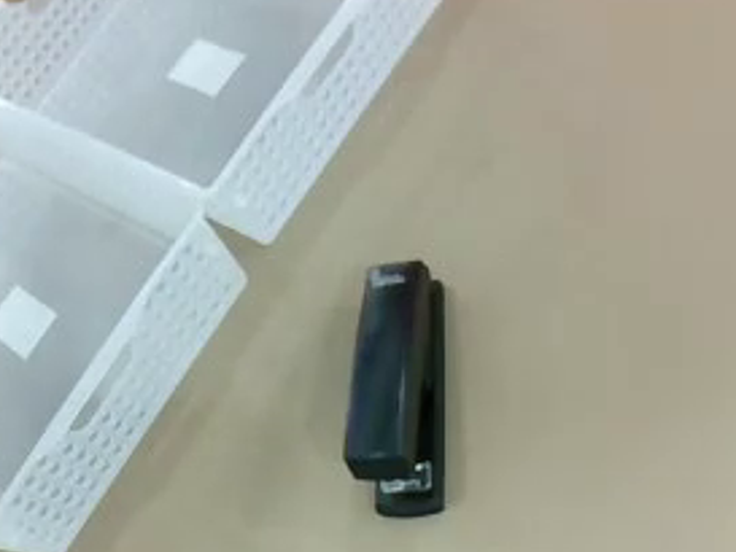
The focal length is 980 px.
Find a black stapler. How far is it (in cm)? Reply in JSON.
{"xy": [397, 421], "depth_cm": 41.2}
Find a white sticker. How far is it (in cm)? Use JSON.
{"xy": [203, 65], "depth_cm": 63.5}
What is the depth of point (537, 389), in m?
0.446
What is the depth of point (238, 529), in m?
0.490
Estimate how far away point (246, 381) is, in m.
0.524
